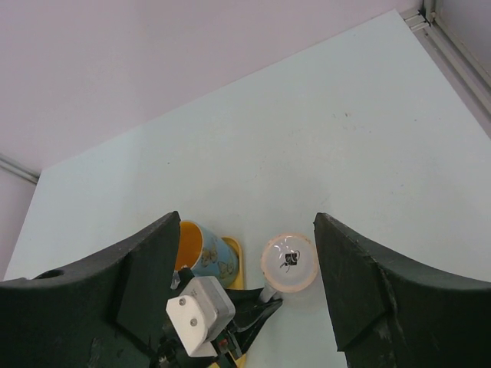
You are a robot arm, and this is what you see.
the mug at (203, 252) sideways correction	Left by 6.1 cm.
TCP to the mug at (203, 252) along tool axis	10.9 cm.
